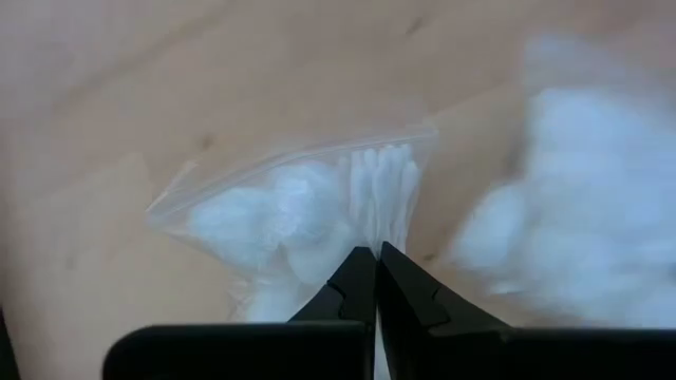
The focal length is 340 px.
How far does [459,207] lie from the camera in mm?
143

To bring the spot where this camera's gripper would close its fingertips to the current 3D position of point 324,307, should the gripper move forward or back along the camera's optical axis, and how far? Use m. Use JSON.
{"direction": "back", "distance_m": 0.046}

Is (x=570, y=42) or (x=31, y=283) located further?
(x=31, y=283)

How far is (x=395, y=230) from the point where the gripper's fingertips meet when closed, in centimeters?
3.0

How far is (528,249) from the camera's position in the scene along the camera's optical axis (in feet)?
0.443

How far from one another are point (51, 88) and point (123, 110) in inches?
1.94

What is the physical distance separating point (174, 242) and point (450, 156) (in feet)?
0.446

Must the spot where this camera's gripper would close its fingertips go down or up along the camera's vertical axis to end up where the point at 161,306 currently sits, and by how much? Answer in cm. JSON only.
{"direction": "down", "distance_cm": 3.7}

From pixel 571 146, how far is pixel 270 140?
0.127 metres

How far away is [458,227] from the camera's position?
143 mm

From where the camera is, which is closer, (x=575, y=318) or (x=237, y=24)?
(x=575, y=318)

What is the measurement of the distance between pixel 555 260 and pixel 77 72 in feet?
0.820

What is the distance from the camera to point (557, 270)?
0.132m

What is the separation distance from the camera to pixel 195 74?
169 millimetres

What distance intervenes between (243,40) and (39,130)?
0.419ft

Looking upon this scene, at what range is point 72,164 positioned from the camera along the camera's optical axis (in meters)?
0.182

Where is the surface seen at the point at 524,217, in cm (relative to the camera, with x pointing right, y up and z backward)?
(7.3, -1.0, -13.5)

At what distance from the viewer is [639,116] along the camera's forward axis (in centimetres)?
13.0

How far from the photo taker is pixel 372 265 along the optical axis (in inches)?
3.37

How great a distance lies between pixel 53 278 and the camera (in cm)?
18.2

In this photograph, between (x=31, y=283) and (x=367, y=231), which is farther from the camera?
(x=31, y=283)

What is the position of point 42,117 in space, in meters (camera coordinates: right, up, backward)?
(-0.165, 0.042, -0.187)

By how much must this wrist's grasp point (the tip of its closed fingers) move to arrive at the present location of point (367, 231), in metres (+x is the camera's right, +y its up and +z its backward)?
(0.000, 0.004, -0.025)

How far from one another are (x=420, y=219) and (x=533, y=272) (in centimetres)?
4.8

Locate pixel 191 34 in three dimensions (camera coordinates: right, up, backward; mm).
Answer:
(-75, 80, -171)
